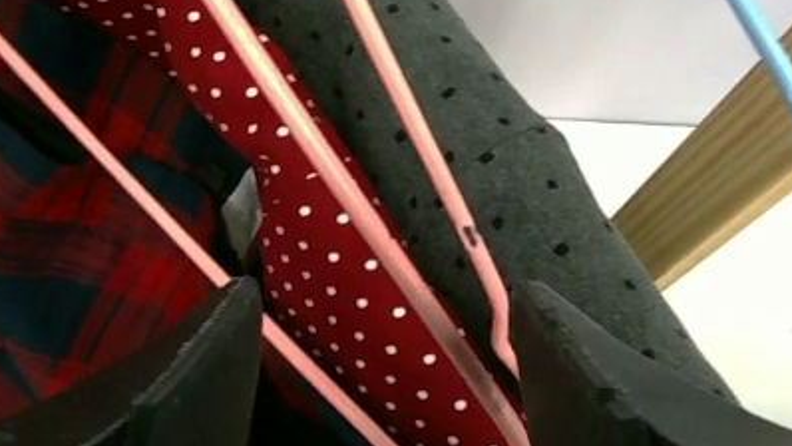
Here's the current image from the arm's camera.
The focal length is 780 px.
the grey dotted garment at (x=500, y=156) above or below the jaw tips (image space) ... above
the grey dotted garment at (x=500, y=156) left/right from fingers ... right 3.2 centimetres
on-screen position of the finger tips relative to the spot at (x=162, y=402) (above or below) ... above
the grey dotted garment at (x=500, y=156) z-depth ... 24.9 centimetres
